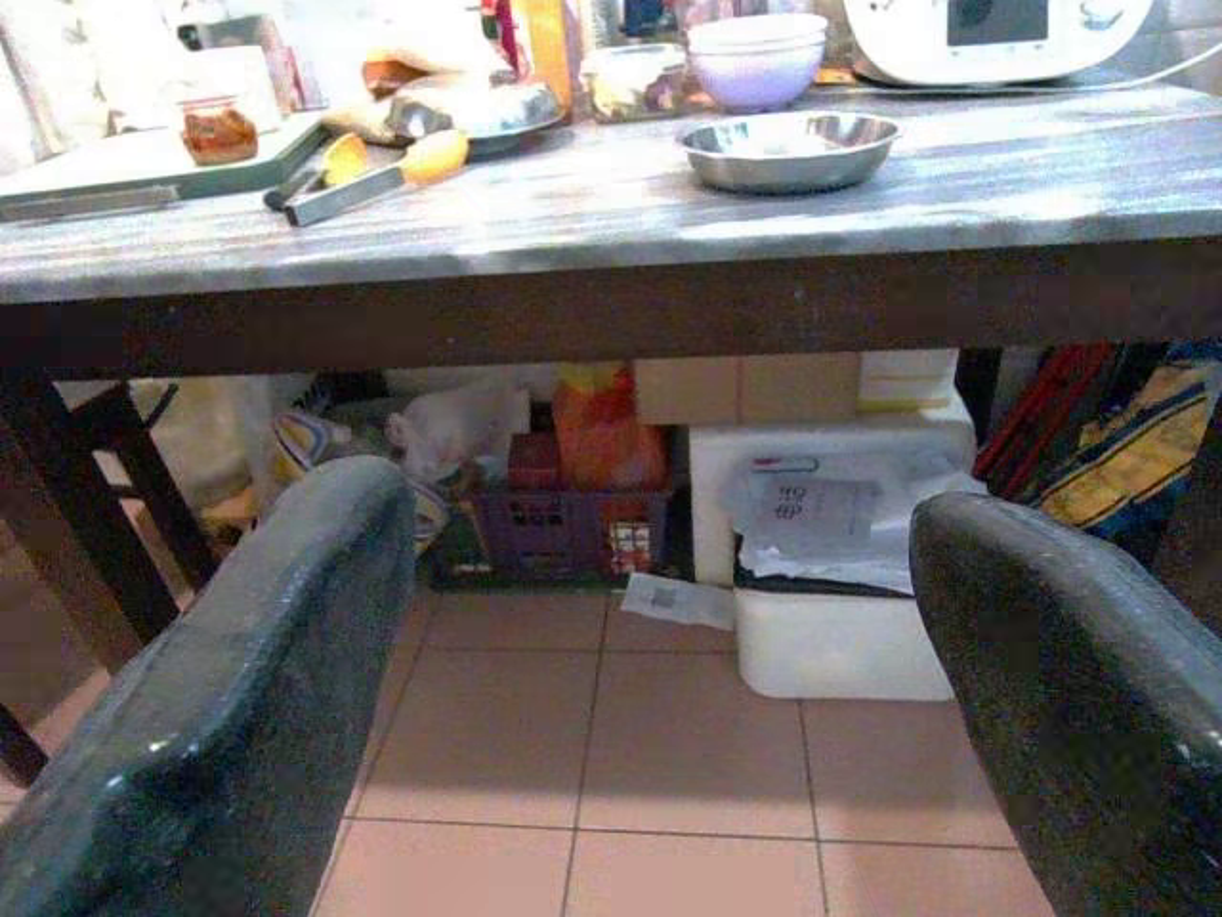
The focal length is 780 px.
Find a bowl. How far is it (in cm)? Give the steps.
Pixel: (728, 161)
Opposite edges: (688, 151), (888, 151)
Span in pixels = 888 - 688 = 200 px
Actual span ≈ 13.0 cm
Depth = focal length × actual span / span in pixels = 780 × 13.0 / 200 = 50.7 cm
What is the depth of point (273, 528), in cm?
7.7
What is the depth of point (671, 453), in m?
1.165
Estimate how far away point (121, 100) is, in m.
1.064
